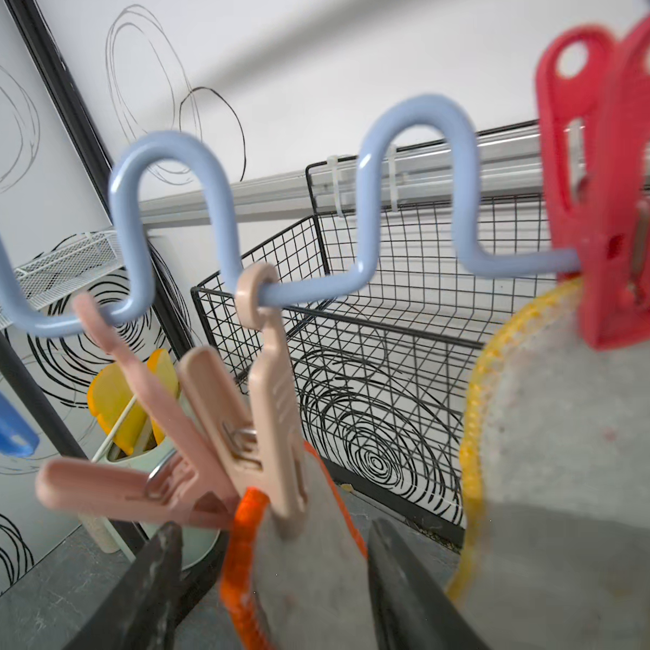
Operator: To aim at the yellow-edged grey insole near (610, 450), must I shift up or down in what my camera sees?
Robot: up
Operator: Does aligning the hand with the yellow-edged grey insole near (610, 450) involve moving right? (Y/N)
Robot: Y
